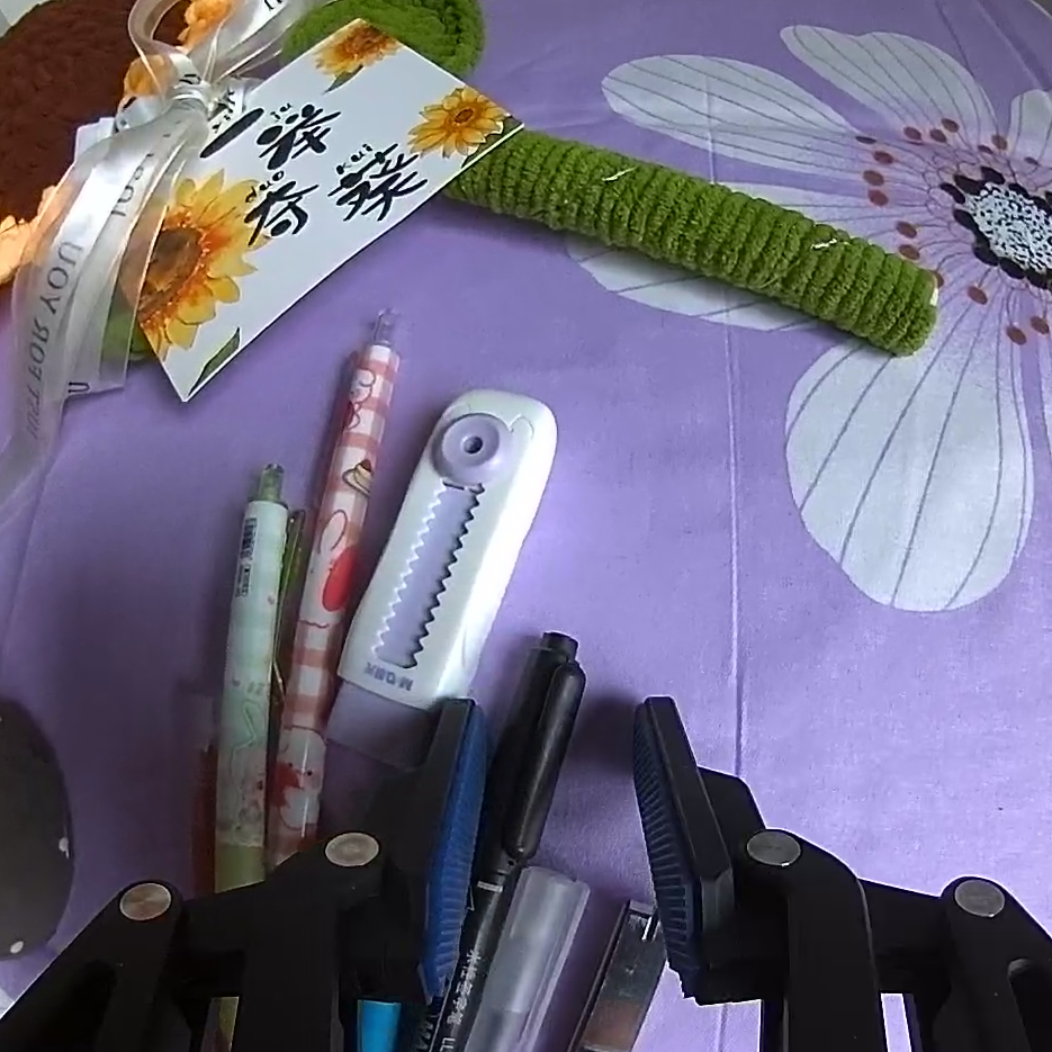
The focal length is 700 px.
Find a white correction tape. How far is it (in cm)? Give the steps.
Pixel: (450, 547)
Opposite edges: (394, 702), (509, 393)
Size in the image = √((509 - 394)² + (702 - 393)²) = 330 px
Actual size ≈ 6.6 cm
Distance = focal length · actual size / size in the image = 700 · 6.6 / 330 = 14.0 cm
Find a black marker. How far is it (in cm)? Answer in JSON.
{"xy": [529, 783], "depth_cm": 12.0}
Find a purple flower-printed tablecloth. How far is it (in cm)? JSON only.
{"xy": [788, 558], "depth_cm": 13.8}
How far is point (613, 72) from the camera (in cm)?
20.3
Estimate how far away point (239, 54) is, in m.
0.173
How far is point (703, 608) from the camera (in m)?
0.136
